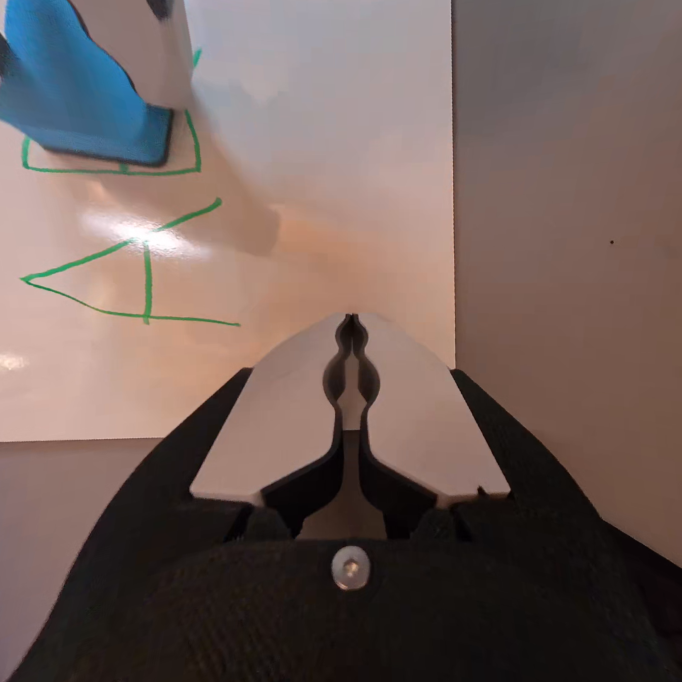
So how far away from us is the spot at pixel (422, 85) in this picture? Around 15 cm
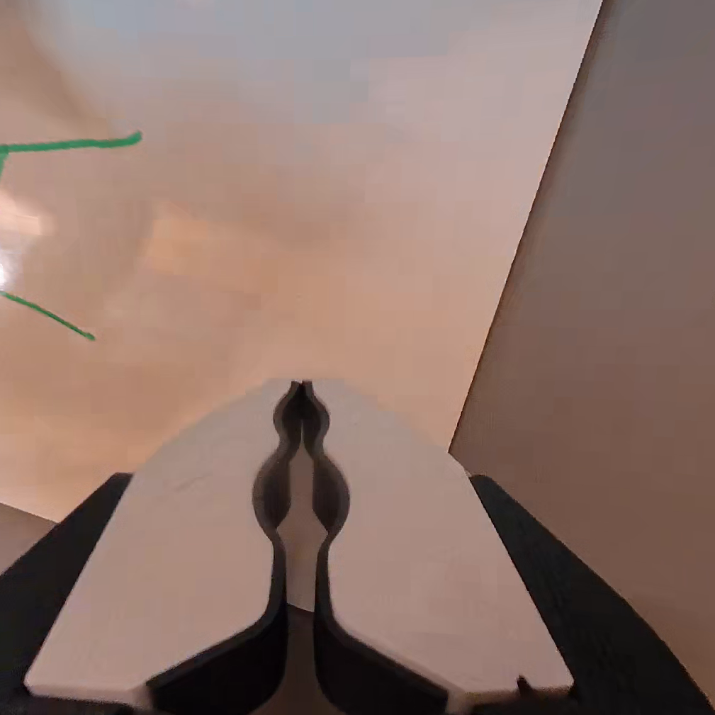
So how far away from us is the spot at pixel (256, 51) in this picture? Around 16 cm
